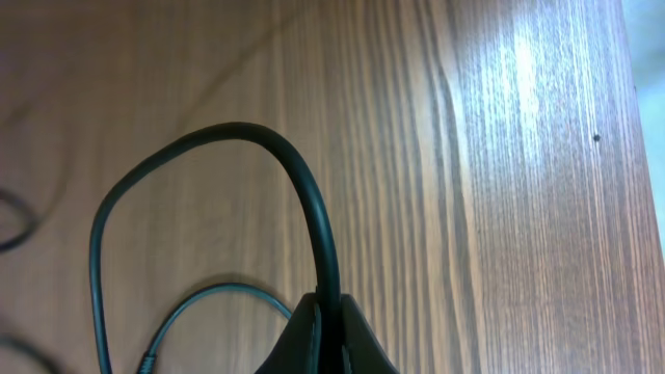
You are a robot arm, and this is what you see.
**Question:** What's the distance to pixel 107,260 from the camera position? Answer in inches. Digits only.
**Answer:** 10.1

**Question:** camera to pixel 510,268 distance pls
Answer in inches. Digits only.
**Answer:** 9.9

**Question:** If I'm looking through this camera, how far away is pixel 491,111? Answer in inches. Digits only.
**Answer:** 10.5

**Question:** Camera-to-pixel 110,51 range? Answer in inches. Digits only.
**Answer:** 11.0

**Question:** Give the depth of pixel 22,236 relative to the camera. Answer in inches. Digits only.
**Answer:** 10.3

